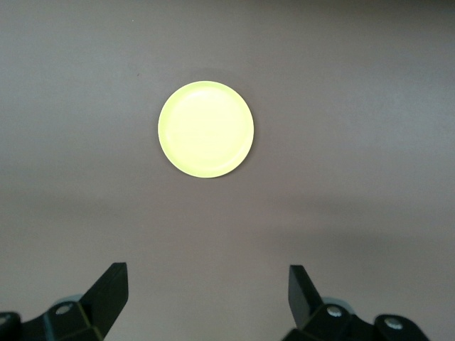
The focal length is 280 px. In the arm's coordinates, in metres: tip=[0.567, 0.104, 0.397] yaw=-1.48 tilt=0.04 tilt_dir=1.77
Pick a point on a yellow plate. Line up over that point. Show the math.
Yellow plate: pixel (206, 127)
Spot straight below the gripper: (229, 177)
Error right in the image ≈ -0.044 m
Error up in the image ≈ 0.100 m
Image right, in the arm's axes = (cos(yaw), sin(yaw)) = (cos(-1.48), sin(-1.48)) = (0.091, -0.996)
Image up, in the arm's axes = (-sin(yaw), cos(yaw)) = (0.996, 0.091)
Move = error right · image right + error up · image up = -0.044 · (0.091, -0.996) + 0.100 · (0.996, 0.091) = (0.096, 0.053) m
New position = tip + move = (0.567, 0.104) + (0.096, 0.053) = (0.663, 0.157) m
Distance to move = √(0.096² + 0.053²) = 0.110 m
Lined up to begin with (within 0.02 m)? 0.110 ≥ 0.02, so no
